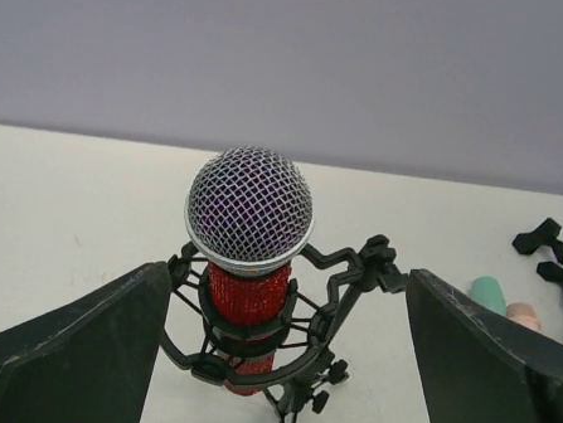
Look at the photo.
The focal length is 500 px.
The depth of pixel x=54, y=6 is 586 mm.
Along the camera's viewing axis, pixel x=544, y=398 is 63 mm out.
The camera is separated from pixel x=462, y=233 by 802 mm.
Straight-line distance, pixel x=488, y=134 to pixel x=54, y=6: 673 mm.
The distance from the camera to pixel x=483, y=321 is 97 mm.
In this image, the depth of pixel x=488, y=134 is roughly 833 mm.
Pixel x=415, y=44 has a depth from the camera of 682 mm.
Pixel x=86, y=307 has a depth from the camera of 107 mm.
